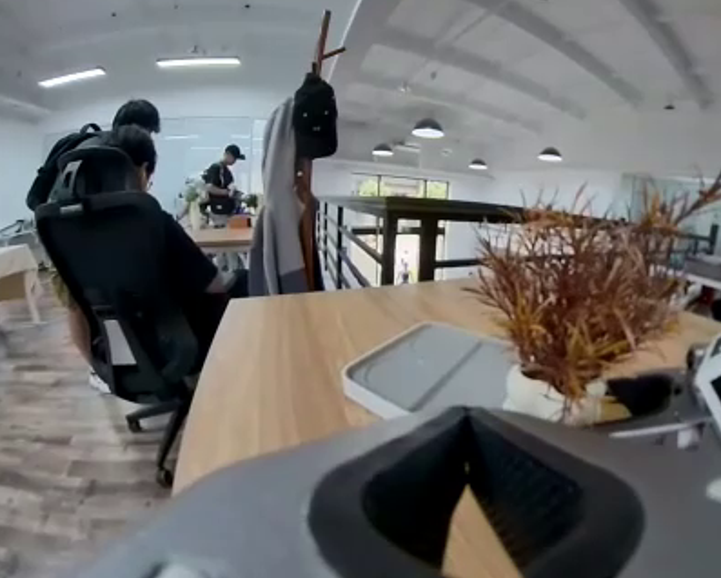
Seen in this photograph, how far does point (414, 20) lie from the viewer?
9.323ft

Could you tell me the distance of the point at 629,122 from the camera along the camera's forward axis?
3129 mm

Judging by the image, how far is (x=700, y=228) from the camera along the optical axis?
2.49 m

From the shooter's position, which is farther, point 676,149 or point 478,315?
point 676,149

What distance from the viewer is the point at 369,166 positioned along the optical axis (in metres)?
6.12

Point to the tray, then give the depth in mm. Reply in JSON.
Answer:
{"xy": [418, 368], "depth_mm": 385}

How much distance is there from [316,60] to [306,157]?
14.46 inches

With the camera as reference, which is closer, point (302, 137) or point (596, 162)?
point (302, 137)

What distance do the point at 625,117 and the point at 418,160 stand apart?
4.75 metres

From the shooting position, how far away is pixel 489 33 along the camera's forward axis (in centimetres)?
268.8

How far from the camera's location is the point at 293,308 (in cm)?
66.5

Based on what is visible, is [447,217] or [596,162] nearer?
[447,217]

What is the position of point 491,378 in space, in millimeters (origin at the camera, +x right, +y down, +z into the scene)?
(172, 128, 336)

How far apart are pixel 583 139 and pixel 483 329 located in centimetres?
647.7

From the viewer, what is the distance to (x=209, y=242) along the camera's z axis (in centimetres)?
155.0

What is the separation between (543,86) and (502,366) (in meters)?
6.01

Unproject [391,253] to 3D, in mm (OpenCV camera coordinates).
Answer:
(103, -122, 940)

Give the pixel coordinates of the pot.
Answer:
(551, 395)

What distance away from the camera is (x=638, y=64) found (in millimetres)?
1933
